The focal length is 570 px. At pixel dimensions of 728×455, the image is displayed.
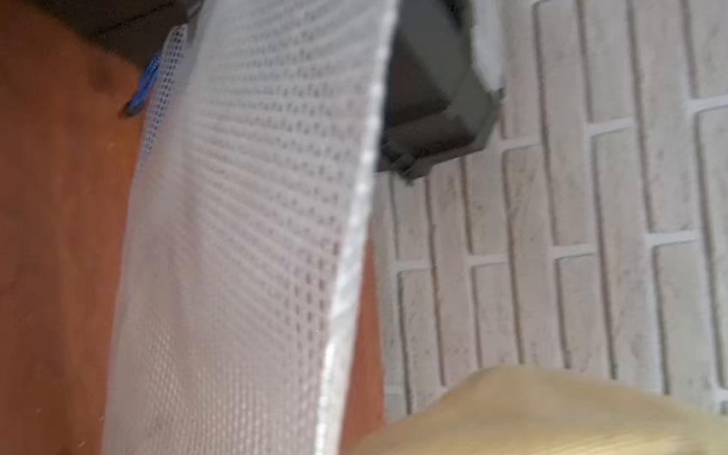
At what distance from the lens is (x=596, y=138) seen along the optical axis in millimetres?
650

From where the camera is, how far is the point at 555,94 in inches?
26.32

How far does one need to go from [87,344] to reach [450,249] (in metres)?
0.480

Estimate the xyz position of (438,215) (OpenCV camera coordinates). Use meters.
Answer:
(0.085, -0.012, 0.719)

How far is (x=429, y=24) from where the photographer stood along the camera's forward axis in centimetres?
35.2

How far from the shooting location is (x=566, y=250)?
65.9 centimetres

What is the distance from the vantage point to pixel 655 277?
624 mm

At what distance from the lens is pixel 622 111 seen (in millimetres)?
641

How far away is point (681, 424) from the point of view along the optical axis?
234 mm

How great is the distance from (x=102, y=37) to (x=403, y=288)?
1.613 feet

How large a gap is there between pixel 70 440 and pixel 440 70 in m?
0.304

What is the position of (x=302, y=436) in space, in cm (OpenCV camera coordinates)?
(-1.0, 3.1, 9.0)

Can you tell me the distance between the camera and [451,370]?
710 mm

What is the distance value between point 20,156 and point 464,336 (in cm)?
53.9

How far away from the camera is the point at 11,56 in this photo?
0.284 meters

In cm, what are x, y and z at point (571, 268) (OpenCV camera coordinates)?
(22.1, 4.4, 65.7)
